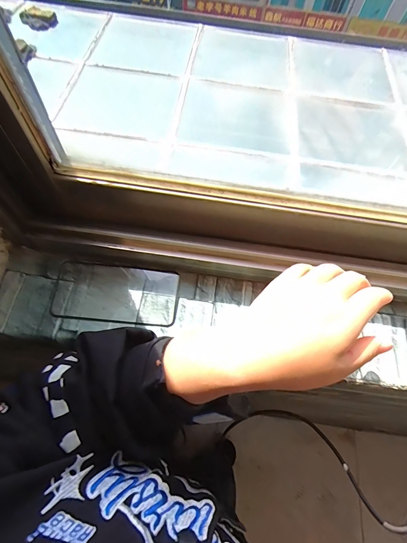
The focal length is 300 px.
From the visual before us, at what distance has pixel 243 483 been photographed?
3.596 feet

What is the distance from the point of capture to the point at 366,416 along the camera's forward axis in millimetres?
1167

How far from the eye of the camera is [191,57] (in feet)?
7.244

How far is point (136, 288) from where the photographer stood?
14.00 inches

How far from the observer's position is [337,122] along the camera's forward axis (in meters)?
1.909

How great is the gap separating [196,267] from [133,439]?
0.191 meters

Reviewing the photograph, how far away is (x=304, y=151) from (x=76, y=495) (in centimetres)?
198.9

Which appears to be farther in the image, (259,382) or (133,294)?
(133,294)

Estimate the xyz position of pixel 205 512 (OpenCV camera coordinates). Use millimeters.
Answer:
(2, 198, 242)

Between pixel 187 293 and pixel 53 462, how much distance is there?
7.98 inches

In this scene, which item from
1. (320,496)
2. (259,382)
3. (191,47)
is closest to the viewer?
(259,382)

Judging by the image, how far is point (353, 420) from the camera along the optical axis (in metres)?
1.186

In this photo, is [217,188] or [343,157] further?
[343,157]

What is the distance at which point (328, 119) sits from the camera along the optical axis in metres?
1.907

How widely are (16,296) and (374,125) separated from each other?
227.5 cm

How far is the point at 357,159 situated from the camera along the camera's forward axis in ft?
6.156

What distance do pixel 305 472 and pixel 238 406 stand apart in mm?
1097

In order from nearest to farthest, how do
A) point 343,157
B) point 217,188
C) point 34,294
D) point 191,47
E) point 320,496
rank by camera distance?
point 217,188, point 34,294, point 320,496, point 343,157, point 191,47

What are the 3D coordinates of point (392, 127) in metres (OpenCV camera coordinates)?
(1.220, -0.928, 1.901)

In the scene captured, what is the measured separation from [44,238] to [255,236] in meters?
0.257

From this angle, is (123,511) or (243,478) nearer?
(123,511)

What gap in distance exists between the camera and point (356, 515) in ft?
3.317

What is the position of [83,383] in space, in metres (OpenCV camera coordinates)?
(-0.100, 0.093, 0.247)
